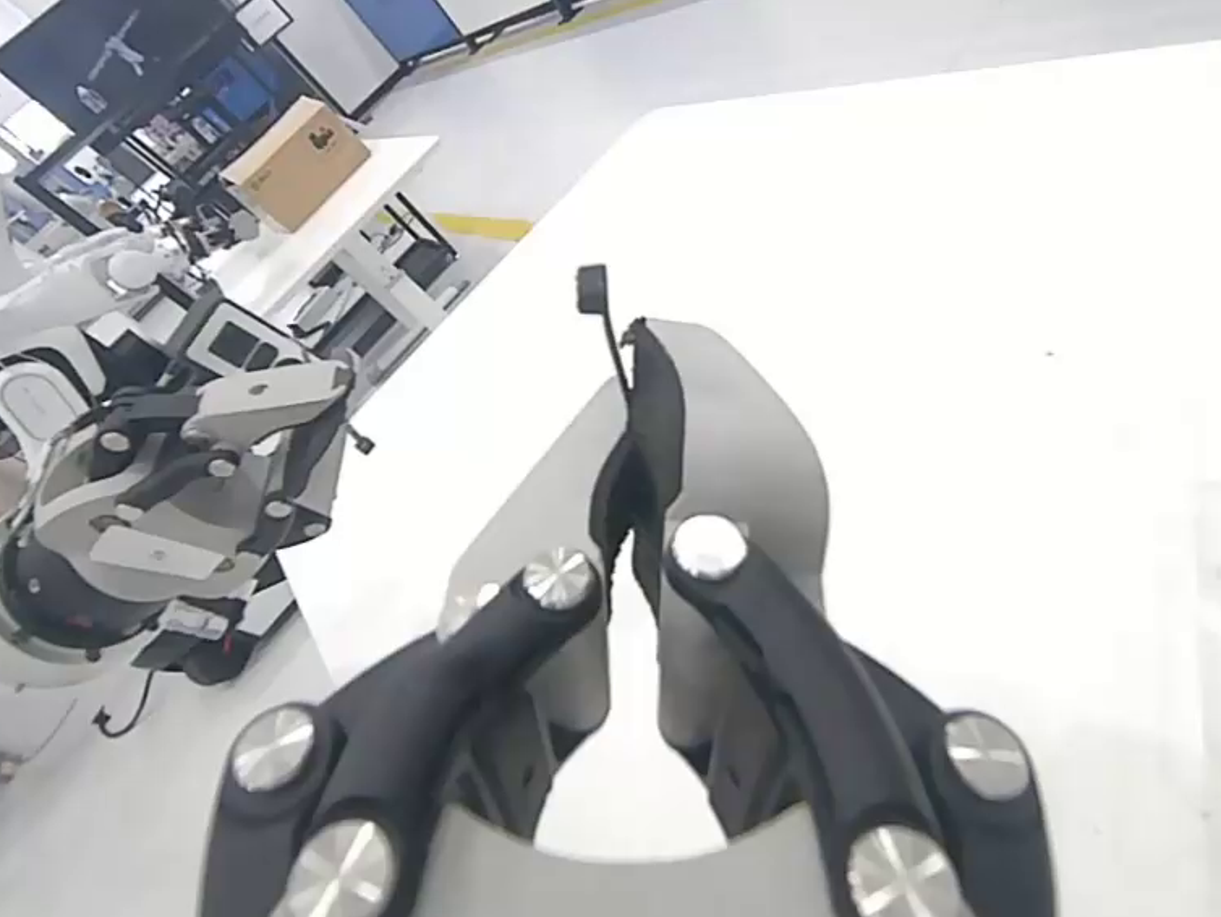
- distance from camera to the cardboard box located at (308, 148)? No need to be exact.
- About 1.58 metres.
